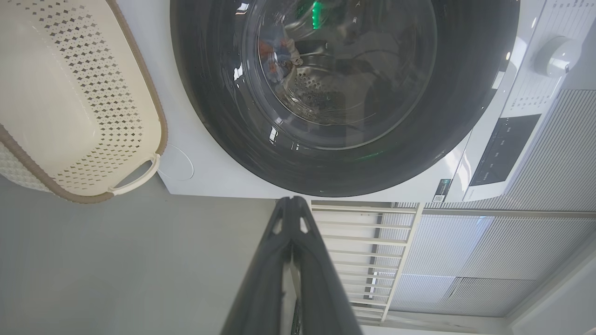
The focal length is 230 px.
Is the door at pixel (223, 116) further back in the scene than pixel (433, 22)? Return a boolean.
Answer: True
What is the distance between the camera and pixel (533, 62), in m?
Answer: 0.297 metres
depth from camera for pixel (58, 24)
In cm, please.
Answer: 32.1 centimetres
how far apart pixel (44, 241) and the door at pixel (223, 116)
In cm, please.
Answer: 35.9 centimetres
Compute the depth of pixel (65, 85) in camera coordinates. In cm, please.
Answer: 37.6 centimetres
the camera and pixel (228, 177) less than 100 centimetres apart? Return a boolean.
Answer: True
